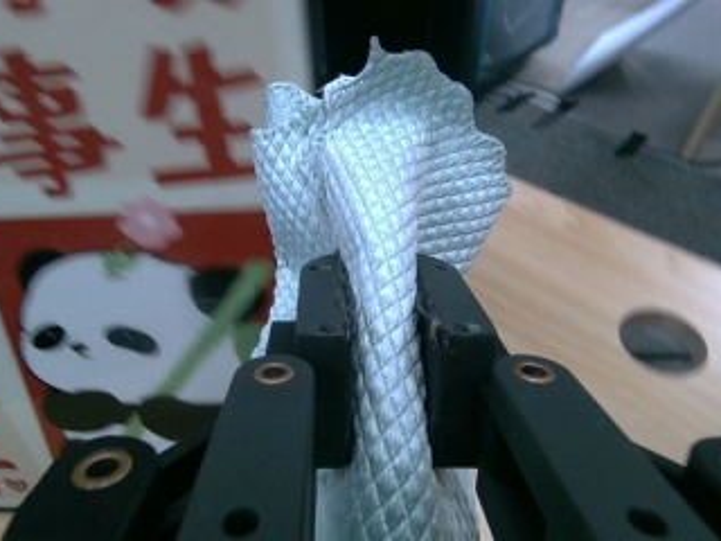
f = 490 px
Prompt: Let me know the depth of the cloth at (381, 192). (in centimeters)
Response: 9.9

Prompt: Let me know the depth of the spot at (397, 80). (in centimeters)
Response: 11.7

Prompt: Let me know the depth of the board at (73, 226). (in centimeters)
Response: 17.5

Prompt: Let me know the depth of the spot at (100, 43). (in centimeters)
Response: 14.4

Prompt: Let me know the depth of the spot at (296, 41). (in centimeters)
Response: 14.9

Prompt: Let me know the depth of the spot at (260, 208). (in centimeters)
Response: 17.5

